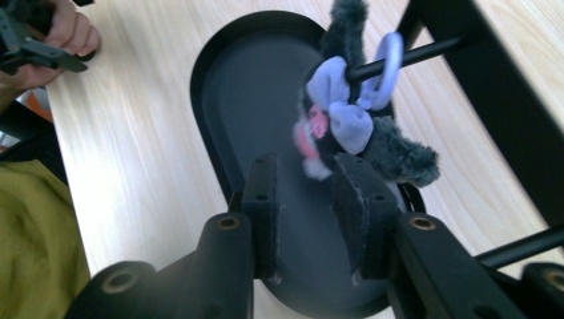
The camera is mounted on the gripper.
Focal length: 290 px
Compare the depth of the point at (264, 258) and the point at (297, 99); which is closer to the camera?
the point at (264, 258)
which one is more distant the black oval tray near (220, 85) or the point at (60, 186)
the point at (60, 186)
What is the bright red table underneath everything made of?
The table isn't bright red; it's a light wood colour and looks like wood.
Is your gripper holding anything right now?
No, the gripper's jaws are open with nothing between them.
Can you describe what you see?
A fuzzy dark grey plush with pale purple and pink parts hangs from a black rod over a dark oval tray on a light wooden table, with my black gripper in front and a person's hand at the upper left.
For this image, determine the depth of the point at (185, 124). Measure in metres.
~0.306 m
